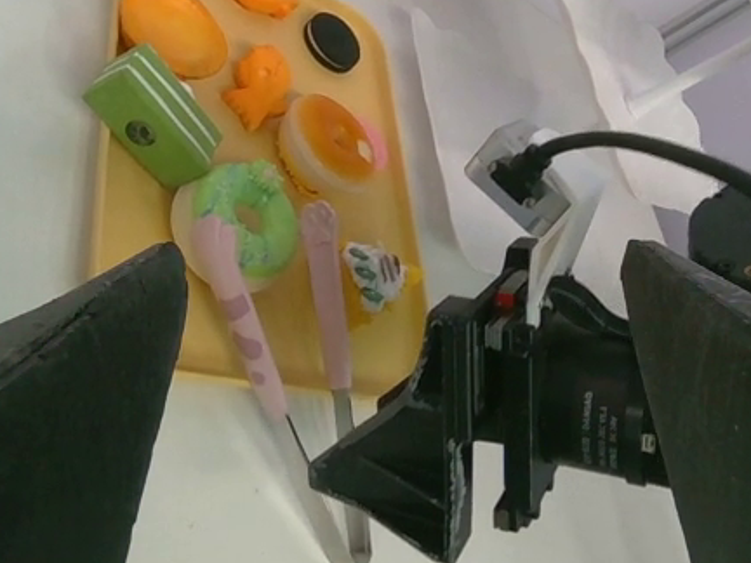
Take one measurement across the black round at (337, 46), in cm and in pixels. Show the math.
Real size: about 4.8 cm
Opposite edges: (309, 19), (356, 65)
Size in pixels = sqrt((356 - 309)^2 + (65 - 19)^2) = 66 px
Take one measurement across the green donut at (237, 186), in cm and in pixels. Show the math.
Real size: about 6.0 cm
Opposite edges: (215, 169), (291, 257)
Size in pixels = sqrt((291 - 215)^2 + (257 - 169)^2) = 116 px
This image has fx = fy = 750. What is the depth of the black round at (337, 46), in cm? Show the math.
Depth = focal length * real size / size in pixels = 750 * 4.8 / 66 = 54.5 cm
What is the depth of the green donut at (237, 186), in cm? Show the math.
Depth = focal length * real size / size in pixels = 750 * 6.0 / 116 = 38.8 cm
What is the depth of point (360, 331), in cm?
44.4
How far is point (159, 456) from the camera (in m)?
0.32
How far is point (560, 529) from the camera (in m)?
0.50
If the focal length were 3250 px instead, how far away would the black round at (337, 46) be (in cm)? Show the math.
Depth = focal length * real size / size in pixels = 3250 * 4.8 / 66 = 236.4 cm
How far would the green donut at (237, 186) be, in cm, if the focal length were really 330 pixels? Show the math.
Depth = focal length * real size / size in pixels = 330 * 6.0 / 116 = 17.1 cm
